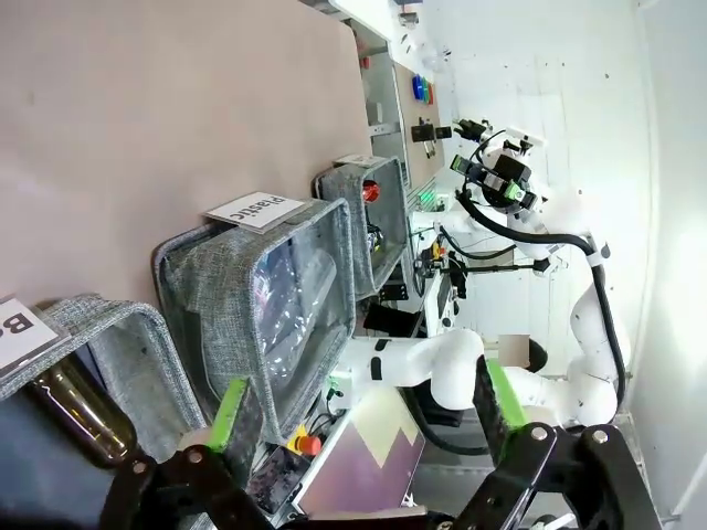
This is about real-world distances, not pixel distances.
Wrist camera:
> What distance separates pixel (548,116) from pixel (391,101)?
About 78.0 inches.
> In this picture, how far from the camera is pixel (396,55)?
About 66.4 inches.
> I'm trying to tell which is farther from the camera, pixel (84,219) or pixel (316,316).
Pixel (316,316).
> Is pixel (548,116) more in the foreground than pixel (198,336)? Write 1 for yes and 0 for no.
0
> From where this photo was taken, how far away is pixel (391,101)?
About 66.9 inches.
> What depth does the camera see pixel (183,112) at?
About 15.5 inches.
